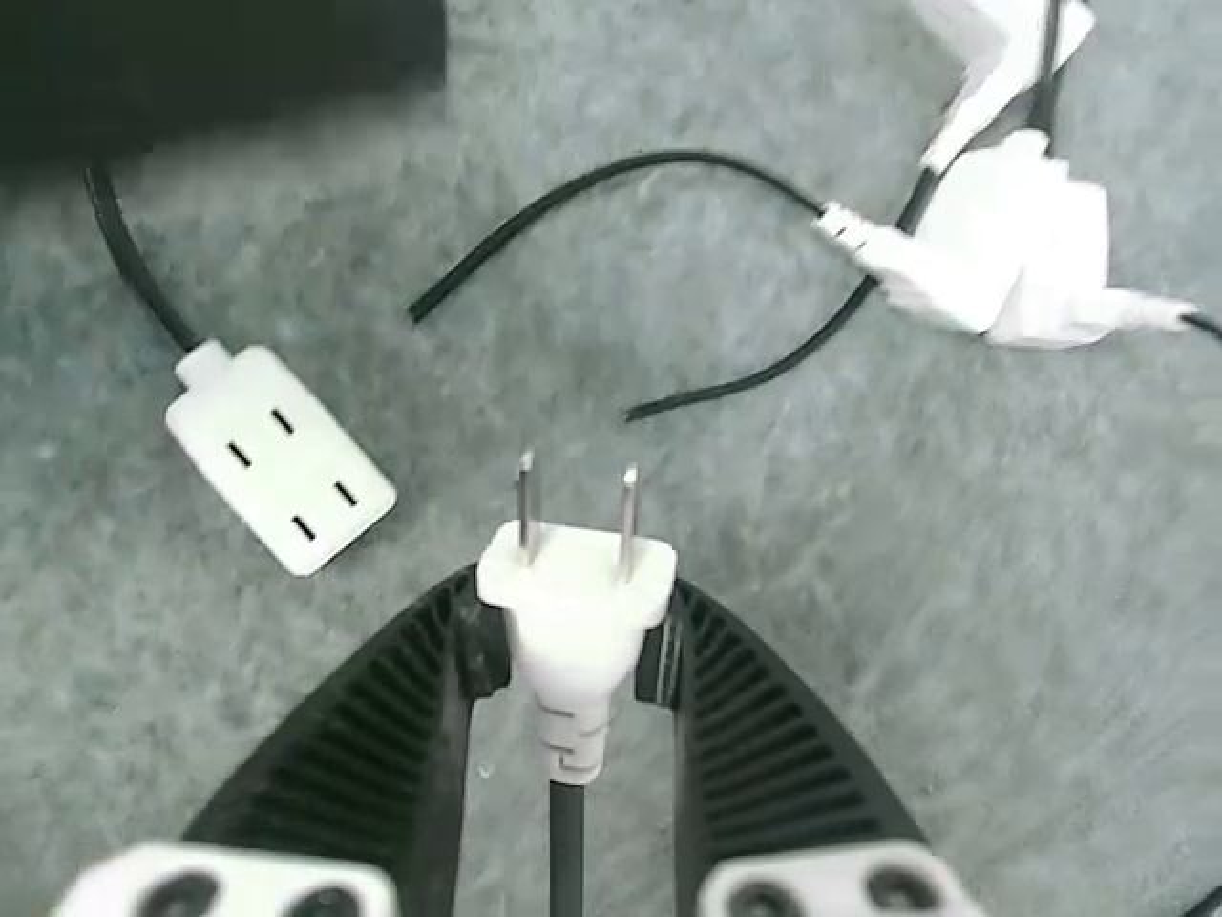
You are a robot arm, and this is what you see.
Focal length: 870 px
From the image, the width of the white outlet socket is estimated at 3 cm.
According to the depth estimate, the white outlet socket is 21 cm from the camera.
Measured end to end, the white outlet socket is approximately 6 cm.
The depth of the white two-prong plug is 12 cm.
